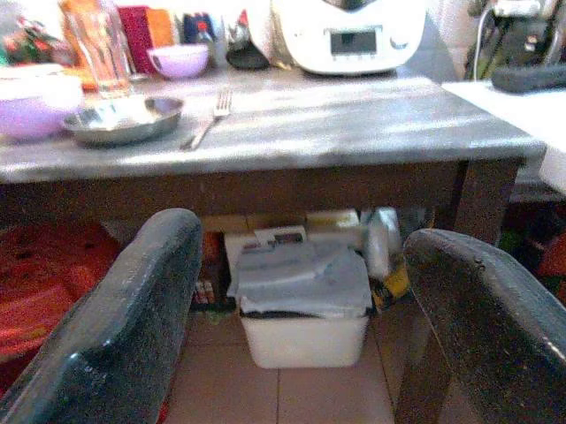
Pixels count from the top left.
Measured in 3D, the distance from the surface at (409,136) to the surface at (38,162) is 0.429 meters.
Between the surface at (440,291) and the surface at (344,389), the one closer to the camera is the surface at (440,291).
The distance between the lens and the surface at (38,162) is 0.412 meters.
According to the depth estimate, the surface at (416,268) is 0.100 meters from the camera.
